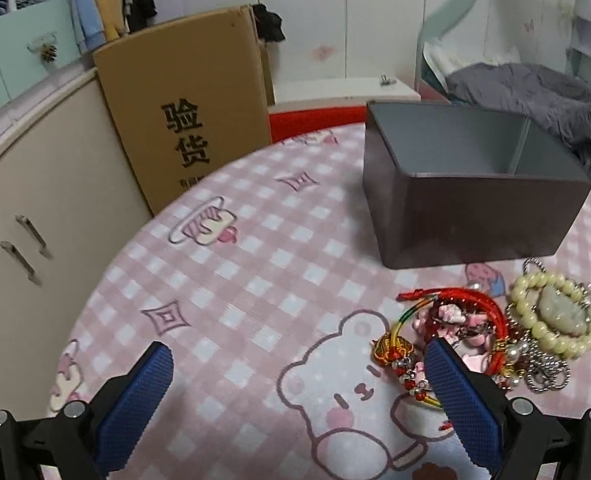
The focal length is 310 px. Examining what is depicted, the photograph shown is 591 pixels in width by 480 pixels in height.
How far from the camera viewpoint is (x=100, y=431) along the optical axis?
0.057 m

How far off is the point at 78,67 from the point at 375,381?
1094 millimetres

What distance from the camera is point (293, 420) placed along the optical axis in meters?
0.124

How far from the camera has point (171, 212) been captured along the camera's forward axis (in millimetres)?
234

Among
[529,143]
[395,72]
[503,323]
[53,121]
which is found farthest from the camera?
[395,72]

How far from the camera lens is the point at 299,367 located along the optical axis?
0.142 m

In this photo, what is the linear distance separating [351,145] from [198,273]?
0.181 m

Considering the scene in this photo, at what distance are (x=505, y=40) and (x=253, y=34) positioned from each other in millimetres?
1451

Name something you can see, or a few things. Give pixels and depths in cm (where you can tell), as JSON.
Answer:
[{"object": "tall cardboard box", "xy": [191, 110], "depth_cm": 77.9}, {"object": "pink checked tablecloth", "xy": [245, 296], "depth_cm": 17.4}, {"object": "dark grey box", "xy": [473, 195], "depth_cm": 13.8}, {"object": "cream bead bracelet", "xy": [550, 314]}]

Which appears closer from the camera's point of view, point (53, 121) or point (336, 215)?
point (336, 215)

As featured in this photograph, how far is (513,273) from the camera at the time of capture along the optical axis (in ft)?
0.547

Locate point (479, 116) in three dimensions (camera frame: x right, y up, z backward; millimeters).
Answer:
(138, 96, -194)

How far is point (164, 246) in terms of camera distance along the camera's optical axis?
20.9 cm

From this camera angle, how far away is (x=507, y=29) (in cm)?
111.4

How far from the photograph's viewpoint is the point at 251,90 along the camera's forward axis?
0.770m

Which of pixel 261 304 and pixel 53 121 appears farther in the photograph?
pixel 53 121

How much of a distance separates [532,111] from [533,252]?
109.2cm

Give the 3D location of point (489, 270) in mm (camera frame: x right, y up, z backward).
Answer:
(123, -18, -171)
